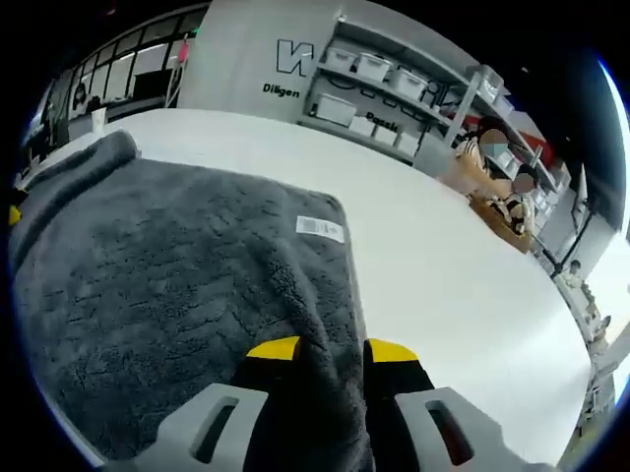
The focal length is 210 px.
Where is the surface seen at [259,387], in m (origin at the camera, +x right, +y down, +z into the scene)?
(-0.026, 0.055, 0.063)

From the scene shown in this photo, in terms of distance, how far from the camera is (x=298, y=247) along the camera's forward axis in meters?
0.18

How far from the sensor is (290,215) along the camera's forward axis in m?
0.22

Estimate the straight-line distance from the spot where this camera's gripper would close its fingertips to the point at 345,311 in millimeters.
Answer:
20

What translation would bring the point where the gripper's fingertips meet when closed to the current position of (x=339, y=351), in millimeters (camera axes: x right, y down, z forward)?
(-3, 12, -8)

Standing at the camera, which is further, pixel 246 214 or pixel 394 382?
pixel 246 214

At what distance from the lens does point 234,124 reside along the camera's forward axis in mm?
538

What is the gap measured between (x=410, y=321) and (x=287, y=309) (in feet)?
0.36

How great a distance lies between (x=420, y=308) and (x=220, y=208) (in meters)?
0.22

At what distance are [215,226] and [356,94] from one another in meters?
2.59

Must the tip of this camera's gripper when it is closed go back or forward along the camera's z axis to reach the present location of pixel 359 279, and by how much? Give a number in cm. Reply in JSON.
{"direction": "forward", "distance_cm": 6.1}

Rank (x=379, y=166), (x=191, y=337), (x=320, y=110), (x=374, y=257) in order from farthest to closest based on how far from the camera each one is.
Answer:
(x=320, y=110), (x=379, y=166), (x=374, y=257), (x=191, y=337)

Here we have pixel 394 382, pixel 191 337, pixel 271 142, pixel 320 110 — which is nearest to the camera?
pixel 394 382

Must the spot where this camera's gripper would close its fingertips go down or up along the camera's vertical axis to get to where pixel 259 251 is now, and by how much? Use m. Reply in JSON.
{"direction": "up", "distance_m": 0.050}

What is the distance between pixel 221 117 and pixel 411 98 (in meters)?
1.74

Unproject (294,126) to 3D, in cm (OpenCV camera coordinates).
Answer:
(-12.9, -49.1, 75.5)

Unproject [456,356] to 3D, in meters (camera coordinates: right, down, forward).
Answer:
(0.123, 0.105, 0.148)

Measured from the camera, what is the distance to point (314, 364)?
0.356 feet

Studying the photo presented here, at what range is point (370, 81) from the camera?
1410 millimetres

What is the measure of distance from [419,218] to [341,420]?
0.37m

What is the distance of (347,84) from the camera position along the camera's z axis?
190.4cm

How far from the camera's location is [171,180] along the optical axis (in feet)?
0.66

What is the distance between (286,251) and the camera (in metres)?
0.17

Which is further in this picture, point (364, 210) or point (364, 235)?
point (364, 210)

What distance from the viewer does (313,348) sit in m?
0.12

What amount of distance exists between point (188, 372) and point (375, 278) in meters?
0.17

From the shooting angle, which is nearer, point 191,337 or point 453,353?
point 191,337
